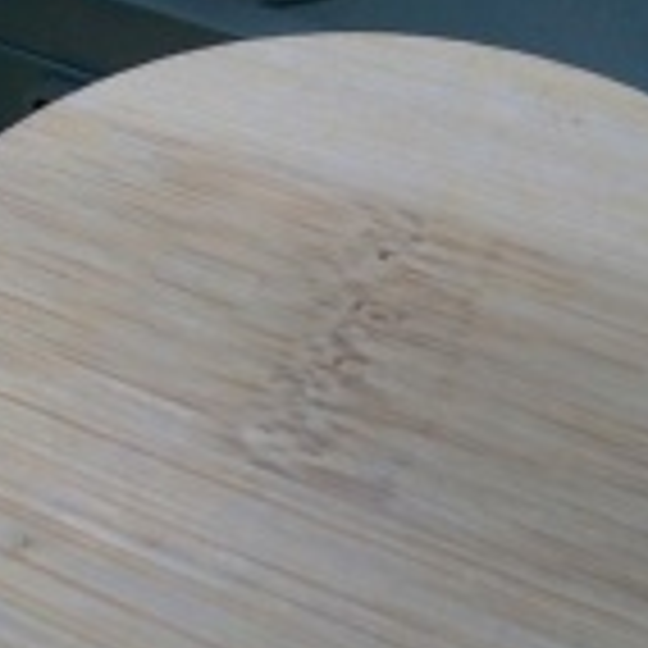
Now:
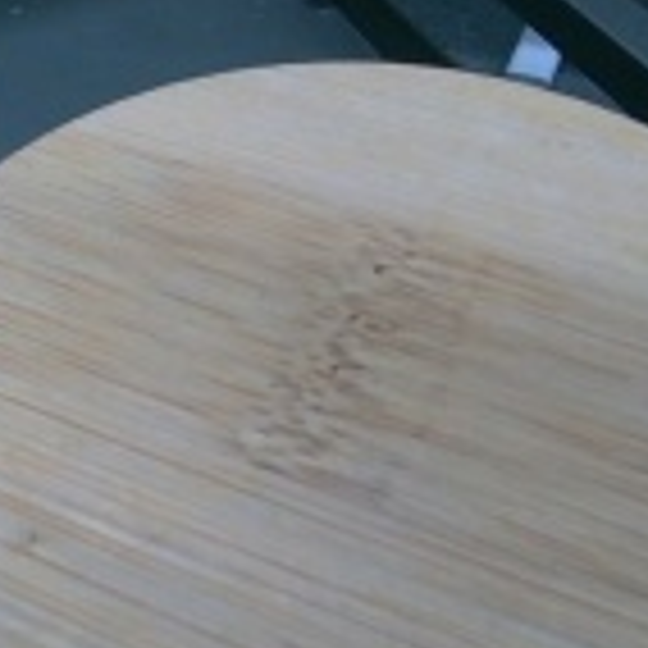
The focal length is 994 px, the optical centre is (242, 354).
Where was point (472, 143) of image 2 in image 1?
moved
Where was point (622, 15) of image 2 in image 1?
out of view
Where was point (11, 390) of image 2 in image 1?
moved
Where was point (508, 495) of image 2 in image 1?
moved
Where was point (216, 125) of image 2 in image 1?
moved
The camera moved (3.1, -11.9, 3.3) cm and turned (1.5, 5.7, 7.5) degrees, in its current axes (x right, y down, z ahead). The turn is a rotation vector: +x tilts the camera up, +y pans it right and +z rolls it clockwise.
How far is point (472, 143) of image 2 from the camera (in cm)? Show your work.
Same point in image 1: it moved, so can't triangulate
Depth: about 9.3 cm
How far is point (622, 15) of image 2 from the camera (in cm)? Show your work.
Same point in image 1: out of view, so can't triangulate
Depth: about 19.0 cm
